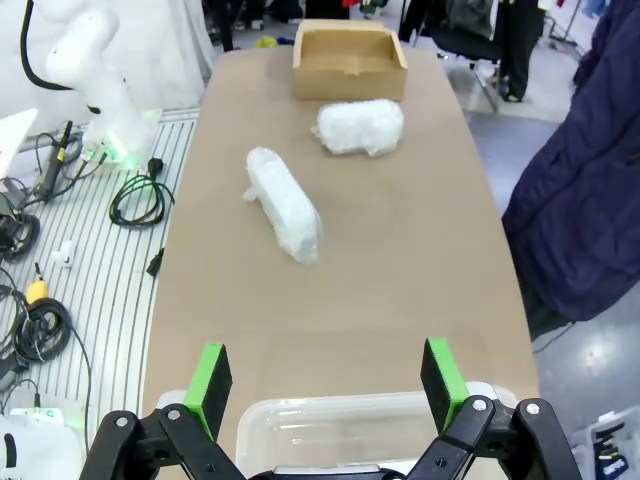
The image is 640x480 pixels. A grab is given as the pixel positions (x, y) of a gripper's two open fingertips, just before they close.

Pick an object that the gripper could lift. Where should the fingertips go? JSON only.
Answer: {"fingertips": [[256, 209], [301, 183]]}

